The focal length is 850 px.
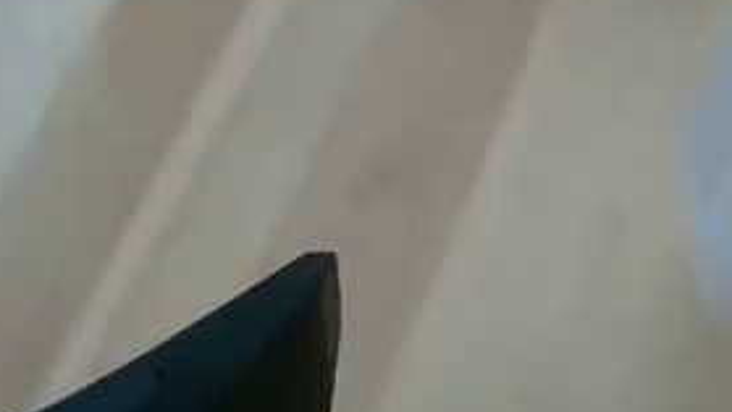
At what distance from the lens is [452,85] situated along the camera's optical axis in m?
0.256

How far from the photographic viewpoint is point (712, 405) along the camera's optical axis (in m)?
0.210

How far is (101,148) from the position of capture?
27.9 centimetres

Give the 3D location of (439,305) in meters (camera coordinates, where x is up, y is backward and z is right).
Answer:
(-0.027, -0.236, 0.021)

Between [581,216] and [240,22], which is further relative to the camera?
[240,22]

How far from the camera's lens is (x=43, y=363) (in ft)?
0.852

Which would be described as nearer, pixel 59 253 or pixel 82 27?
pixel 59 253

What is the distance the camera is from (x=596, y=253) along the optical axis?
0.229 m

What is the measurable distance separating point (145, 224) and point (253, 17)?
0.075 m

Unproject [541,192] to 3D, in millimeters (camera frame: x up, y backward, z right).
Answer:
(4, -238, 50)

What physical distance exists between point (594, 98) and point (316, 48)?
89 mm

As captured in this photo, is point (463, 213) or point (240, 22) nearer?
point (463, 213)

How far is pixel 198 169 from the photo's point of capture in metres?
0.268

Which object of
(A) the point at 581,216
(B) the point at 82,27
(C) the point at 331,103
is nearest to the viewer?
(A) the point at 581,216

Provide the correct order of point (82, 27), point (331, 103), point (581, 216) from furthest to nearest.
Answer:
point (82, 27) → point (331, 103) → point (581, 216)

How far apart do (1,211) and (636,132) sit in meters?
0.198

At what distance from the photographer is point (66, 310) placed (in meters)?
0.264

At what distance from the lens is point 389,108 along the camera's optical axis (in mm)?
259

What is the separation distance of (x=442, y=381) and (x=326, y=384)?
0.132m

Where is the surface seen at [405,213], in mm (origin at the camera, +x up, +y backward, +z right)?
(-2, -247, 12)

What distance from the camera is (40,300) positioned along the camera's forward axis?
10.50 inches

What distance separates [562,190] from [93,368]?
144mm

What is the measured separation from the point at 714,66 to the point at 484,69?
0.223ft
